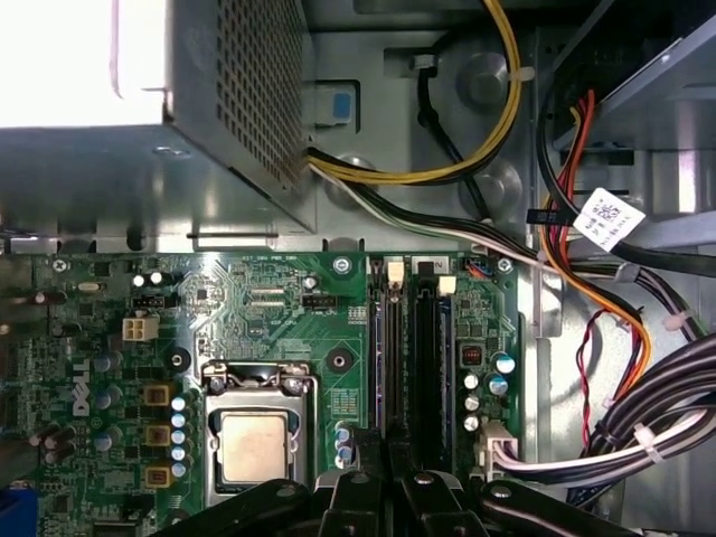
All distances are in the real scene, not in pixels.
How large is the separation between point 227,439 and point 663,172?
0.231 metres

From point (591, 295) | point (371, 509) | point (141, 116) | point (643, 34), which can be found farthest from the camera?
point (591, 295)

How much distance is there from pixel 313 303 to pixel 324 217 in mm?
43

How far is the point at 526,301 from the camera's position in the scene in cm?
20.4

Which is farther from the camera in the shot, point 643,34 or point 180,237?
point 180,237

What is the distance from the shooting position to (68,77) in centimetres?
6.1

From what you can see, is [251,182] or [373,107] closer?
[251,182]

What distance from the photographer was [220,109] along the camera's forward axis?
0.082 m

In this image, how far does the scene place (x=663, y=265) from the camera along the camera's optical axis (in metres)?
0.125

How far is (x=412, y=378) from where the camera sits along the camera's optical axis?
0.191 m

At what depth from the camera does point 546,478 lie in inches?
5.90

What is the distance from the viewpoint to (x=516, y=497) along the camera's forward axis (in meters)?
0.096

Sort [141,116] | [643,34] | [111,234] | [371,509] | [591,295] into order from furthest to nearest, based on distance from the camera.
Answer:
[111,234], [591,295], [643,34], [371,509], [141,116]

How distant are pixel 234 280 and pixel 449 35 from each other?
152mm

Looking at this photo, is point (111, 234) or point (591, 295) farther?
point (111, 234)

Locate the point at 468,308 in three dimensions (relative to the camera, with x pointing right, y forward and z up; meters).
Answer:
(0.050, 0.197, -0.016)

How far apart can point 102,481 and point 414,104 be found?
229mm

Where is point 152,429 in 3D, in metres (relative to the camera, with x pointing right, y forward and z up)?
(-0.091, 0.197, -0.070)

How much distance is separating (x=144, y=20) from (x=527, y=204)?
17.8 cm

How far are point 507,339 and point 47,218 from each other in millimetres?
187

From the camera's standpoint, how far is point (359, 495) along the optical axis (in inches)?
3.87

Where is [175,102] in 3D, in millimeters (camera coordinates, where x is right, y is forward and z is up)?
(-26, 63, 24)

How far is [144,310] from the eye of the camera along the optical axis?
0.664 feet
